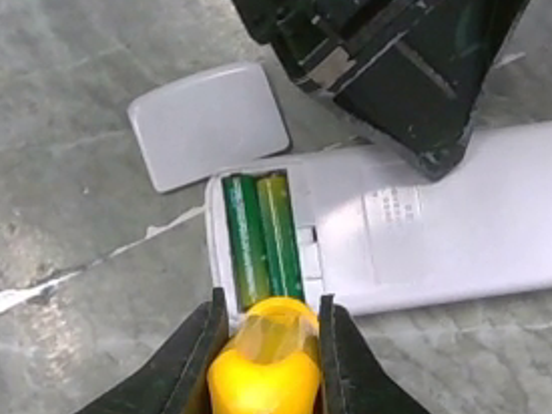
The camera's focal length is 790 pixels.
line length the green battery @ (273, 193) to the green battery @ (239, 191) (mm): 11
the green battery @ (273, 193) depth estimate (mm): 257
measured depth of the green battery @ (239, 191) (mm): 257
